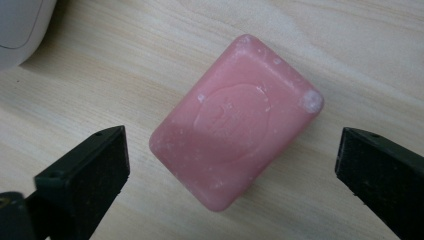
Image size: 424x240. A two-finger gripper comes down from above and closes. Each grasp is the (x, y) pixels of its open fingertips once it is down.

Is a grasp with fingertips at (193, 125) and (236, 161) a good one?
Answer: No

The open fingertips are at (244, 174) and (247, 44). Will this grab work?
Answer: No

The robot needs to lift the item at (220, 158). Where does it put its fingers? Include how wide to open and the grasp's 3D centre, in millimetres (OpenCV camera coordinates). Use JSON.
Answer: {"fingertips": [[185, 79], [284, 170]], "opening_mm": 76, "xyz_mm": [12, 2, 123]}

